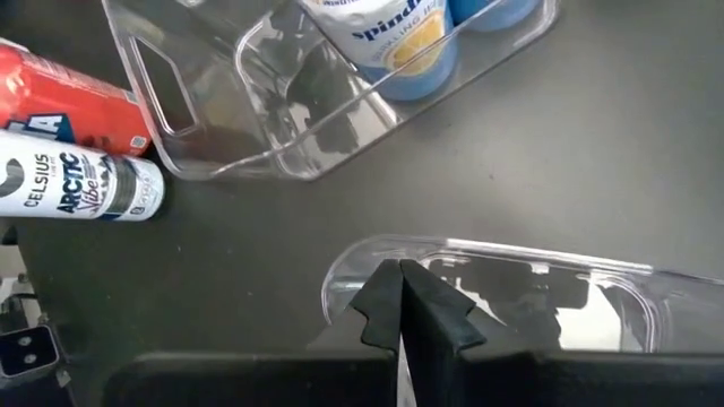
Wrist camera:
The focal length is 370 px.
camera-to-surface at 395,224 distance ... 0.26 meters
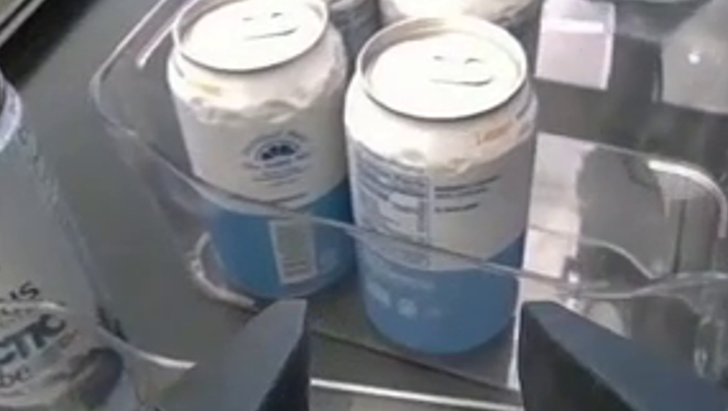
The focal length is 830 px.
camera-to-surface at 65,254 distance ... 0.26 meters
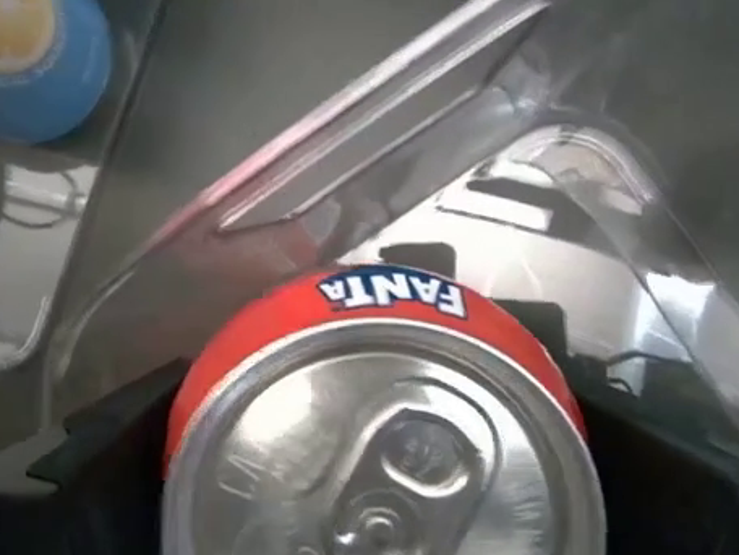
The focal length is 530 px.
camera-to-surface at 38,271 distance ... 0.20 meters
